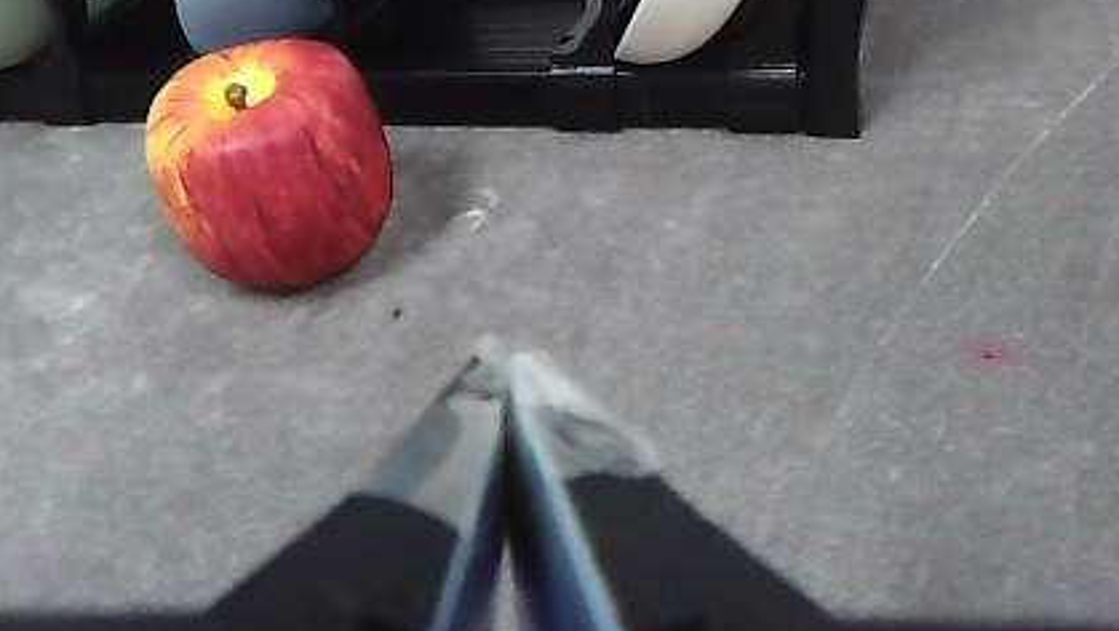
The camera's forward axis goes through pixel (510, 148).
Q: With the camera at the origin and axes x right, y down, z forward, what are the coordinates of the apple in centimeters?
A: (-6.8, -0.1, 33.2)
